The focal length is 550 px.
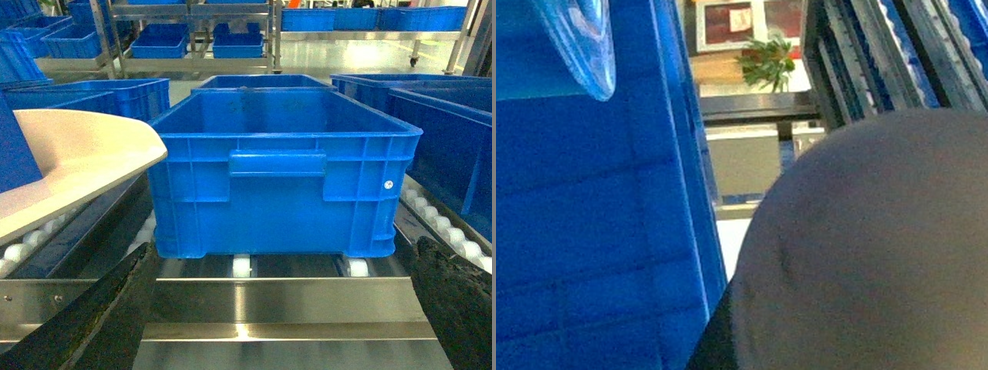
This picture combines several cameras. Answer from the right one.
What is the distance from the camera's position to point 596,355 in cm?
29.6

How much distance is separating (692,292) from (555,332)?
0.247 feet

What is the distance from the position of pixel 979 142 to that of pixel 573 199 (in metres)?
0.29

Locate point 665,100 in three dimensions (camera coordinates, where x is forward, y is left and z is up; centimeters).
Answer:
(36.1, 5.1, 5.5)

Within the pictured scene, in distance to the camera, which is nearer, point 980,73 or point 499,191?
point 499,191

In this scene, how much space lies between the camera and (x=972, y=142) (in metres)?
0.07

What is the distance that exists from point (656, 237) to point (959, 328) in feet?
0.89

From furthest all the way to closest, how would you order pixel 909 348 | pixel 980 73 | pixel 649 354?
pixel 980 73
pixel 649 354
pixel 909 348

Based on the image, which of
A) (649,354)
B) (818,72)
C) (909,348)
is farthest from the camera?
(818,72)

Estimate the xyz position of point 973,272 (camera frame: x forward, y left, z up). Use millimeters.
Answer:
(65, -27, -10)

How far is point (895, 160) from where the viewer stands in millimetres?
73

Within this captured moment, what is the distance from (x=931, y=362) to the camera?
64 millimetres

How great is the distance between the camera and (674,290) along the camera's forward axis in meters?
0.31

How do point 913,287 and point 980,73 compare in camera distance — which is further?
point 980,73

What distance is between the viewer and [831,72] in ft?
3.67

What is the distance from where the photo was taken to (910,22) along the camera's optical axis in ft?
2.56

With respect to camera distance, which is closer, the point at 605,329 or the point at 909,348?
the point at 909,348

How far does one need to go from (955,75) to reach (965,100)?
3.6 cm

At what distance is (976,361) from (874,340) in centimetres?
1.1

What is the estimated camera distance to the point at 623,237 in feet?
1.06

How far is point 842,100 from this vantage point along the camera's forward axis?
1.09m

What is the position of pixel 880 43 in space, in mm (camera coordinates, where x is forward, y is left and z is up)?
(882, -222, 228)
